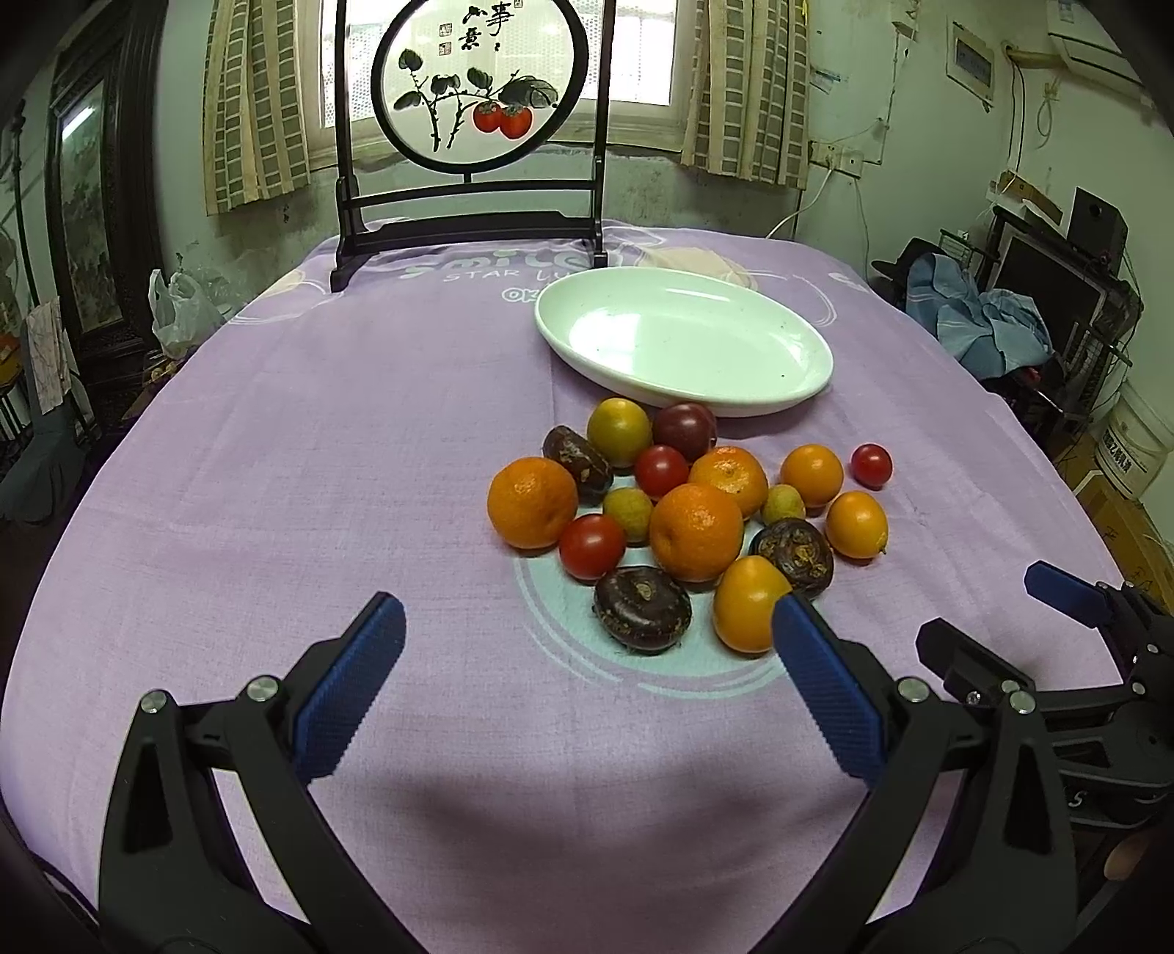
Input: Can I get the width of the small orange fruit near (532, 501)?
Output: approx. 4.2 centimeters
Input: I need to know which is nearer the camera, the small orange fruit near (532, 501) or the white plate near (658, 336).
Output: the small orange fruit
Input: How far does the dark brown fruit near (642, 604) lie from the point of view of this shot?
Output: approx. 17.5 centimeters
